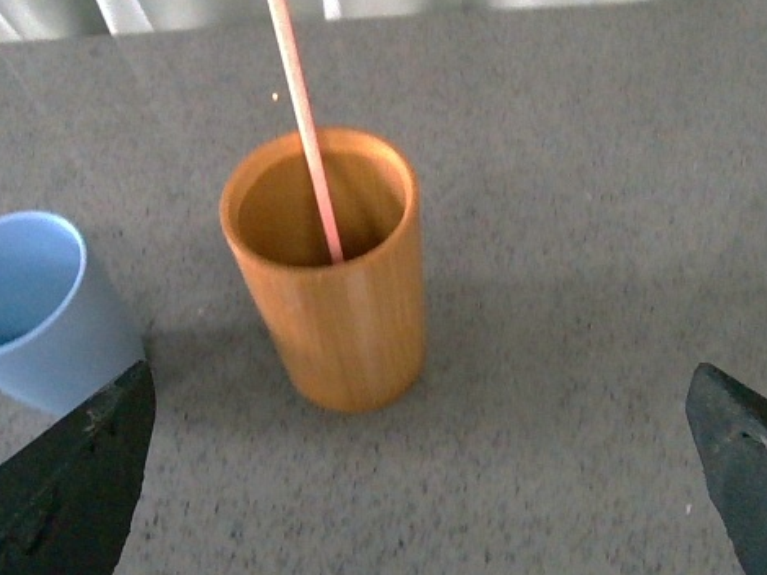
Question: Camera view: the holder at pixel (330, 275) left or right of the gripper? Return JSON.
Answer: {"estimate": "left"}

Question: aligned with the chopstick at pixel (296, 85) within 2 cm? Return JSON.
Answer: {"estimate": false}

Question: gap between jaw tips and the blue cup at pixel (20, 309) in cm? Return JSON.
Answer: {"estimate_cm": 29.9}

Question: What's the distance to the chopstick at pixel (296, 85) from the camera position in cm? Return JSON.
Answer: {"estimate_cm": 26.4}

